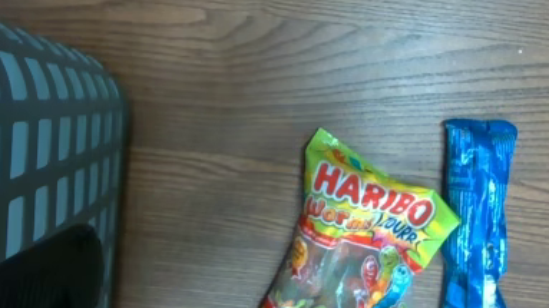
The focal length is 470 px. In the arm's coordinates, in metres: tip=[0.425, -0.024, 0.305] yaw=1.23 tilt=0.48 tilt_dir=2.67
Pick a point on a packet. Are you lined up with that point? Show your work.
Packet: at (377, 222)
Spot straight below the gripper: (313, 133)
Offset right in the picture ≈ 0.051 m
Offset up in the picture ≈ -0.070 m
Picture right, in the arm's axes = (cos(yaw), sin(yaw)) = (cos(1.23), sin(1.23)) = (0.334, 0.942)
Picture up, in the arm's axes = (-sin(yaw), cos(yaw)) = (-0.942, 0.334)
Move = offset right × picture right + offset up × picture up = 0.051 × (0.334, 0.942) + (-0.070) × (-0.942, 0.334) = (0.083, 0.025) m
New position = tip + move = (0.425, -0.024) + (0.083, 0.025) = (0.508, 0.001) m
Distance to move = √(0.083² + 0.025²) = 0.087 m
Lined up (within 0.02 m)? 0.087 ≥ 0.02, so no
